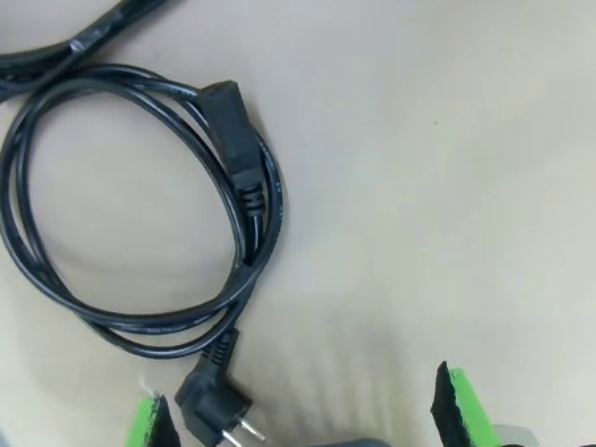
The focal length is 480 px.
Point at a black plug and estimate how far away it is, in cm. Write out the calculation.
Location: (213, 406)
Edge pixels: (181, 407), (240, 392)
Size in pixels = √((240 - 181)² + (407 - 392)²) = 61 px
Real size ≈ 3.4 cm
Distance from the camera = focal length · real size / size in pixels = 480 · 3.4 / 61 = 26.8 cm
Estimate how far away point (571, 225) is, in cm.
22.2
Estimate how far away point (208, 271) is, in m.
0.245
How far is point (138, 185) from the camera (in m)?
0.231
